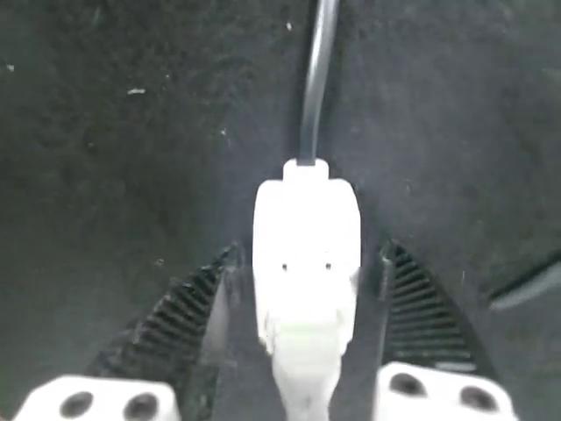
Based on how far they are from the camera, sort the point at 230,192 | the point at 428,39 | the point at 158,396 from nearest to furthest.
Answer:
the point at 158,396 < the point at 428,39 < the point at 230,192

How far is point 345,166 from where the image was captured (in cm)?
11.2

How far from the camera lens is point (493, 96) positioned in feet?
0.332

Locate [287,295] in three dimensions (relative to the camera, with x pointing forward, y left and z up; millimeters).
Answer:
(104, -3, -24)

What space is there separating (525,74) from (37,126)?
129 millimetres

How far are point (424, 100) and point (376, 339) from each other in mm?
86

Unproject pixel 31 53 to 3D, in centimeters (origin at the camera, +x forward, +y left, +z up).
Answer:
(10.2, 6.2, 3.9)

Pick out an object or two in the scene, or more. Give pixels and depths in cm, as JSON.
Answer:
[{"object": "white plug", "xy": [307, 254], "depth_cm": 10.5}]

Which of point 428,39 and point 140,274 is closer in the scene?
point 428,39

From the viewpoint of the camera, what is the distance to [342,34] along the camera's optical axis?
9.6 cm

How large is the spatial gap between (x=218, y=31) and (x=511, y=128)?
7.9cm

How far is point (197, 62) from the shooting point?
0.101 meters

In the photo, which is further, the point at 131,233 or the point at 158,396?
the point at 131,233

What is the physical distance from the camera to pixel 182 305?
0.330 ft

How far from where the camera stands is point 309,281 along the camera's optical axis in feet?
0.342

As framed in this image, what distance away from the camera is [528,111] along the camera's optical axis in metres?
0.103

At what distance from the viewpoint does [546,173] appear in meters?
0.110

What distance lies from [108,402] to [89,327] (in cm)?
8.7
